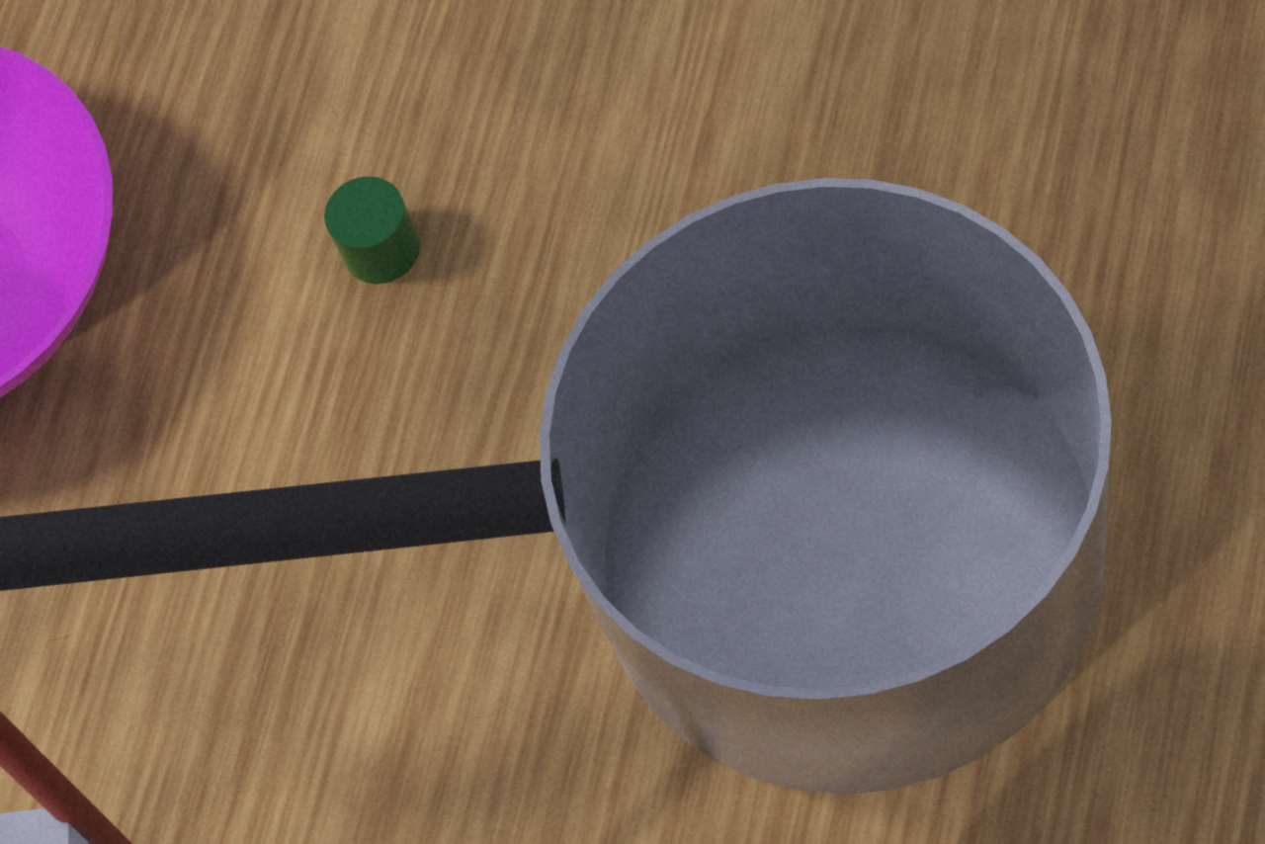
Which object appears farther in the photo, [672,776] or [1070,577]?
[672,776]

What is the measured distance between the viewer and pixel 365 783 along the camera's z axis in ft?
3.202

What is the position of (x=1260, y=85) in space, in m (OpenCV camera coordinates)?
(0.214, -0.115, 1.035)

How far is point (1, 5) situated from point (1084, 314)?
42.0cm

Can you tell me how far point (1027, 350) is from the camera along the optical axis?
968 millimetres

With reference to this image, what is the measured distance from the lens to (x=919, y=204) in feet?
3.054

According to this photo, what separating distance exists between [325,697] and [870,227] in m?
0.234

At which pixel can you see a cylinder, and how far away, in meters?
[372,229], 1.032 meters

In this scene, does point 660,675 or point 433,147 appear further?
point 433,147

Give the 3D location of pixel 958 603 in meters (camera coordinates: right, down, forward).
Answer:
(0.104, 0.058, 0.967)

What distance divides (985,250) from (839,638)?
0.439 ft

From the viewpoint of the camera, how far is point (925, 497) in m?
0.984

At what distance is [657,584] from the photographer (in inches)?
38.80

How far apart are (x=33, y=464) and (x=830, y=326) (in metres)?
0.278

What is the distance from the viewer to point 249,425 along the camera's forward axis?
3.404 feet

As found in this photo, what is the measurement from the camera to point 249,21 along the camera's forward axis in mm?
1108

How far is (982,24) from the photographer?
106.1 centimetres

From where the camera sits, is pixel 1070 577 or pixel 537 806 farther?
pixel 537 806
